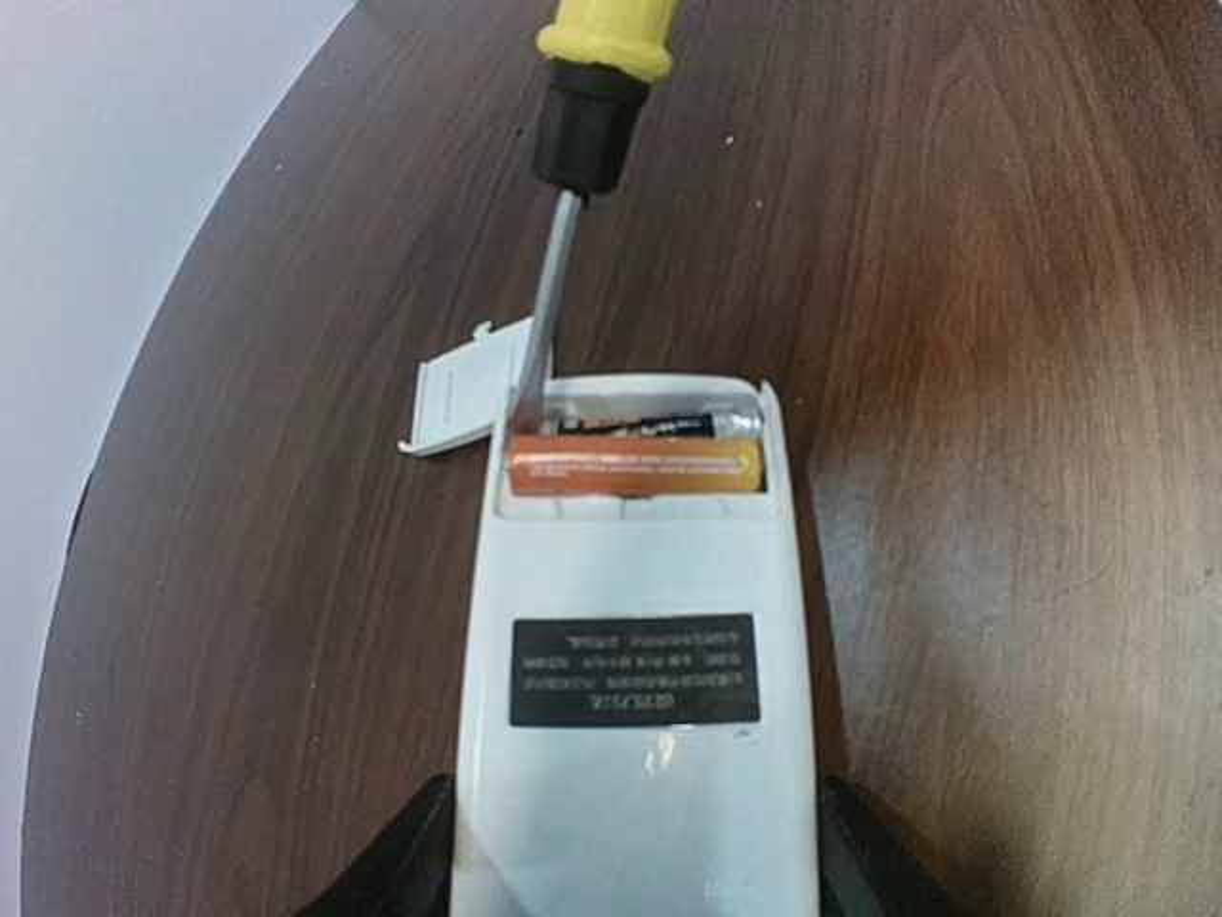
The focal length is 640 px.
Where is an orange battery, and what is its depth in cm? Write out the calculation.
Pixel: (554, 467)
Edges: (510, 464), (760, 469)
Size in pixels = sqrt((760 - 510)^2 + (469 - 464)^2) = 250 px
True size ≈ 4.3 cm
Distance = focal length * true size / size in pixels = 640 * 4.3 / 250 = 11.0 cm
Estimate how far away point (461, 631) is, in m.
0.152
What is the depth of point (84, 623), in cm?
32.9
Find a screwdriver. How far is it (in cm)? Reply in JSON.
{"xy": [604, 46], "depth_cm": 7.1}
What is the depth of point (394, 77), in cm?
34.1
